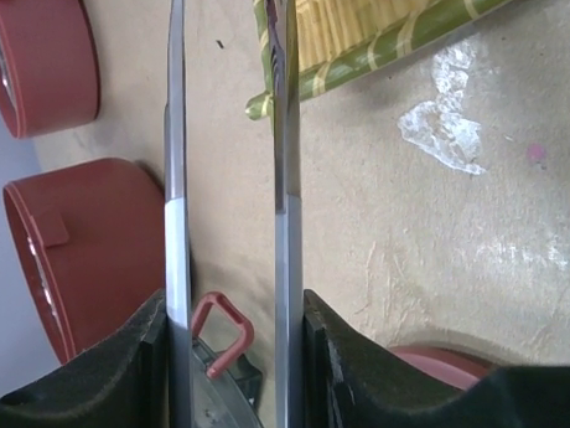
- depth of the spot at (x=501, y=325): 17.6 centimetres
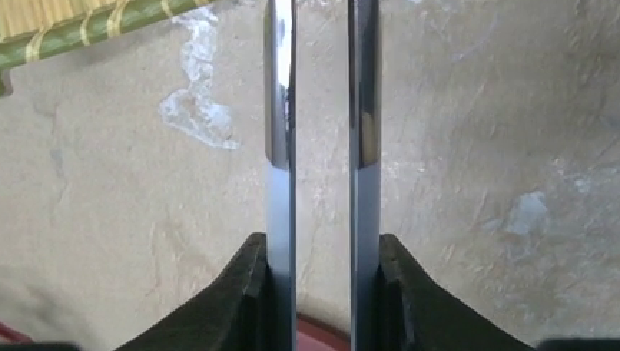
- depth of the spot at (x=610, y=52): 14.8 centimetres
